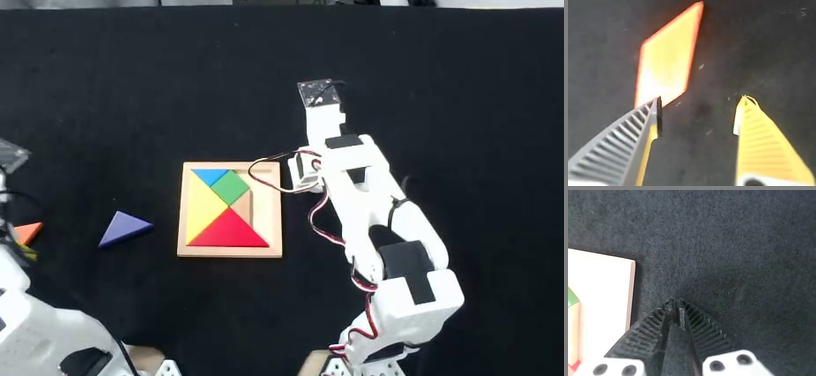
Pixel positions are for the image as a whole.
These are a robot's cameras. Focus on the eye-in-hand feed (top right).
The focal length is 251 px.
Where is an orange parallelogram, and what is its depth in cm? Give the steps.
Position in the image: (667, 56)
Edges: (640, 48), (693, 59)
Size in the image = sqrt((693 - 640)**2 + (59 - 48)**2) = 54 px
Physical size ~ 3.2 cm
Depth = focal length * physical size / size in the image = 251 * 3.2 / 54 = 14.9 cm
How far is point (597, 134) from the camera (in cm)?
17.6
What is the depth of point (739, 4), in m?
0.13
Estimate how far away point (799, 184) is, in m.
0.07
